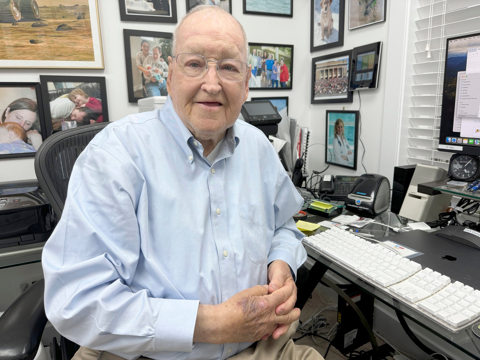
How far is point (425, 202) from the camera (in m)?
1.399
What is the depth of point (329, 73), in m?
2.178
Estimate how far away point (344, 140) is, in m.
2.143
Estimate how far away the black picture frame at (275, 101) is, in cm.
237.7
